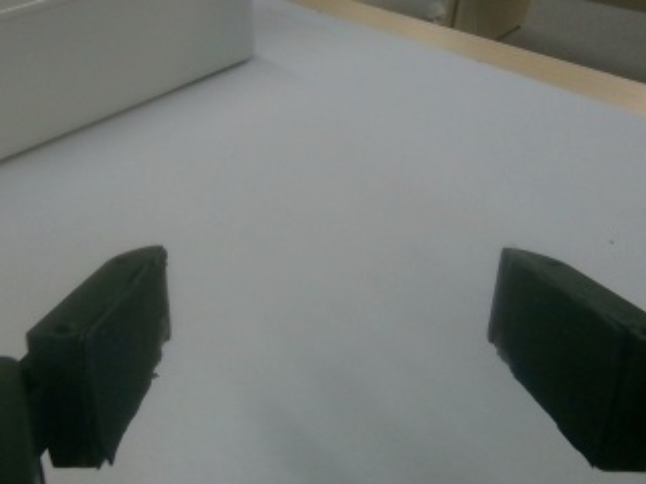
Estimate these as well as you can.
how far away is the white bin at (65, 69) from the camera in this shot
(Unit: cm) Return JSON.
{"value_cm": 29.8}
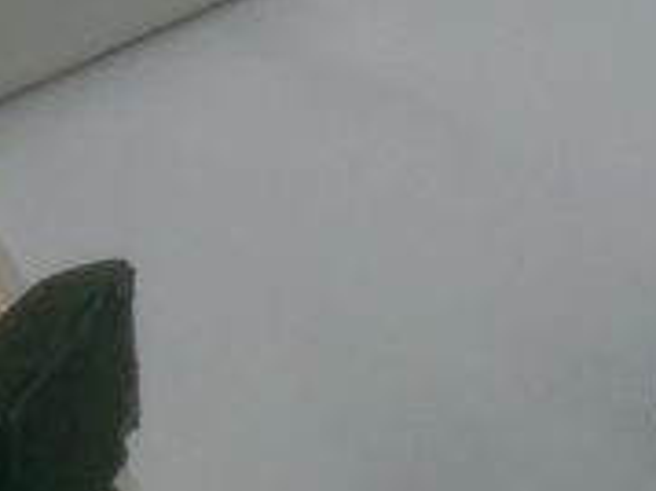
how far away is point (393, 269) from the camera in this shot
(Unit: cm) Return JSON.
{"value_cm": 25.7}
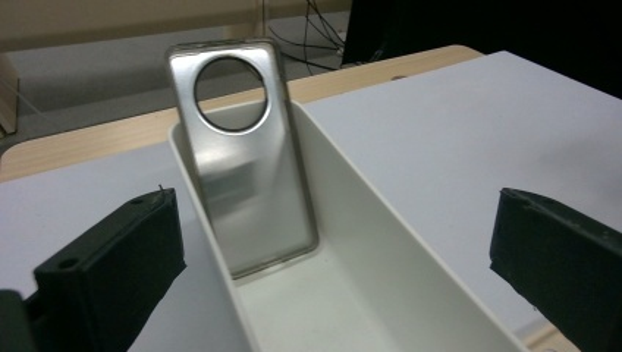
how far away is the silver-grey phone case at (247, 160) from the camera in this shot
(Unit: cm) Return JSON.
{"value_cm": 23.3}
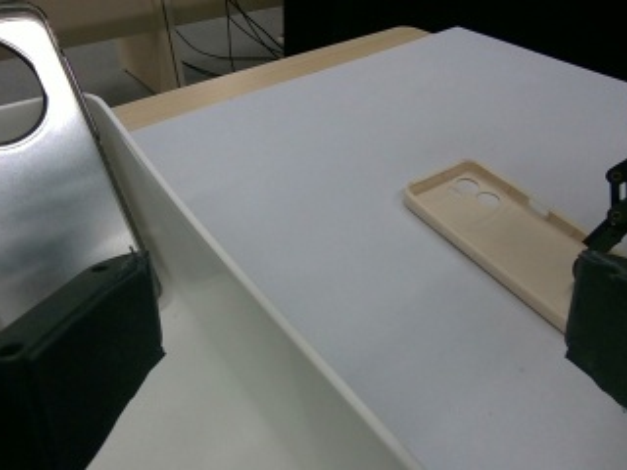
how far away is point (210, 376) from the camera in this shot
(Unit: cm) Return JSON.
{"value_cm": 21.6}
